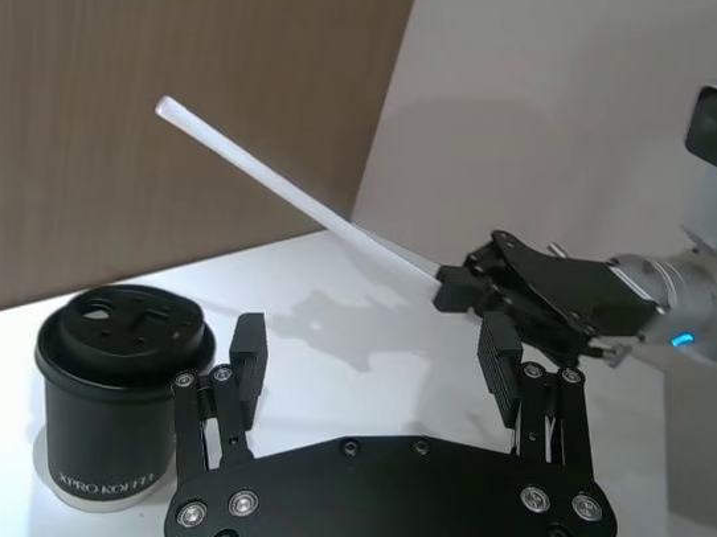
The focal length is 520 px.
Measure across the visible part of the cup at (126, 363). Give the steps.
Physical size ≈ 12.4 cm
Endpoints: (117, 286), (143, 496)
Size in the image = sqrt((143 - 117)^2 + (496 - 286)^2) = 212 px
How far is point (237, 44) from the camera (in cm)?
54.2
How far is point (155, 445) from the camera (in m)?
0.29
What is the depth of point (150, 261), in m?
0.56
